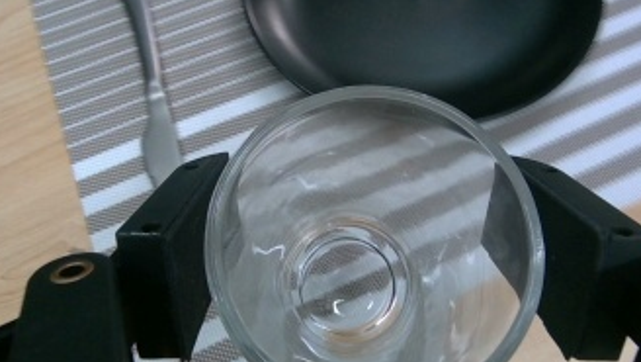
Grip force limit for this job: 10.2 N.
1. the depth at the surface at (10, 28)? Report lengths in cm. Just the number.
27.8
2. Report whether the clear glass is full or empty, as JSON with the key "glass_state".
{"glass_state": "empty"}
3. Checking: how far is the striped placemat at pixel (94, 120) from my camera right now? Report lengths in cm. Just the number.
25.3
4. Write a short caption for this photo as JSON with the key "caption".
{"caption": "A clear glass between black gripper fingers above a striped placemat"}
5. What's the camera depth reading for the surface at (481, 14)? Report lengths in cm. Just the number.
25.6
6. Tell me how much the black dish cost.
Can't tell from the photo.
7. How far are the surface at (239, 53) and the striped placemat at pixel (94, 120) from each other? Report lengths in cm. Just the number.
9.5
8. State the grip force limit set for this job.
10.2 N
